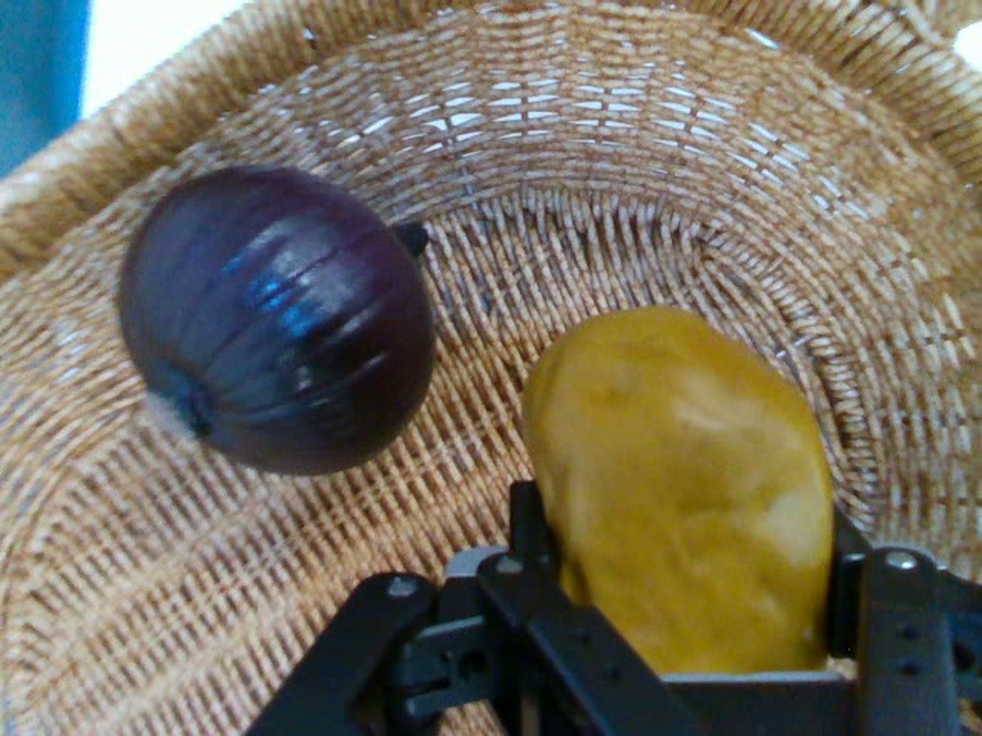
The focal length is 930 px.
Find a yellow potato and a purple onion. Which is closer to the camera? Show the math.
Yellow potato: pixel (675, 483), depth ≈ 14.7 cm
Purple onion: pixel (278, 342), depth ≈ 19.2 cm
Compare the depths: 14.7 < 19.2
Answer: yellow potato
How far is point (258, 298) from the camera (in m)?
0.191
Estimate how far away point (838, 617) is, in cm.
14.7
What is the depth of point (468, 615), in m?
0.134
